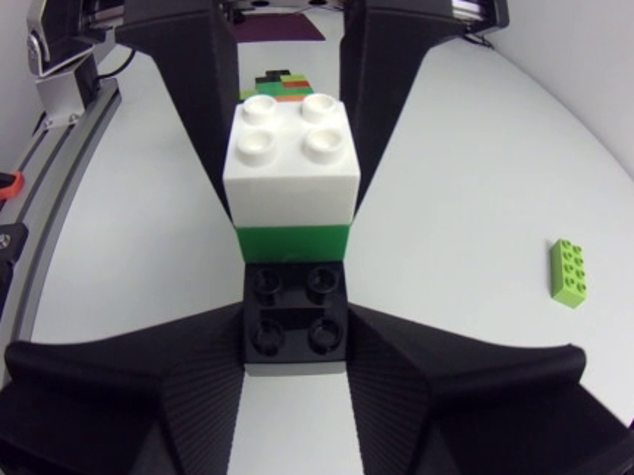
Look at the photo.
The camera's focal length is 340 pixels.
(1) A point further along the ray from the green brick @ column 570, row 288 past the white brick @ column 292, row 167 lies on which side of the white brick @ column 292, row 167, left or right?
Solution: left
(2) Would the green brick @ column 570, row 288 appear on the right or left if this photo were shown unmirrored?
Solution: right
(3) When a scanner sweeps this picture from top to bottom, does it reach the white brick @ column 292, row 167 earlier than the green brick @ column 570, row 288?
Solution: yes
